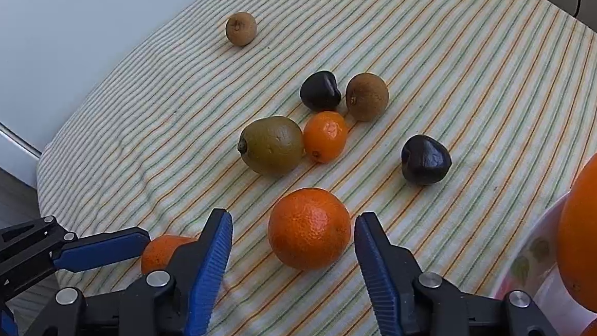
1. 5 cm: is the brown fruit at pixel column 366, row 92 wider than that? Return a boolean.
false
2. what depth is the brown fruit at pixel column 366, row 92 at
17.0 cm
